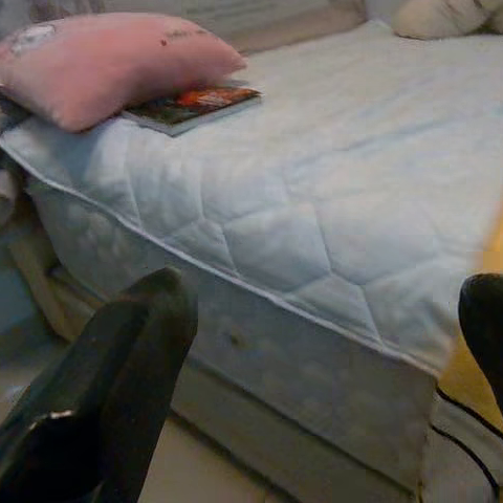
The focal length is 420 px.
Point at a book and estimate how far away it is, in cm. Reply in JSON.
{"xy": [174, 115], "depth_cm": 61.1}
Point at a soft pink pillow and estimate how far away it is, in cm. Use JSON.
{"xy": [75, 68], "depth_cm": 59.9}
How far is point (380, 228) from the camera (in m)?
0.381
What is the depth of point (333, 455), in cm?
45.5
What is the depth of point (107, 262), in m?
0.620
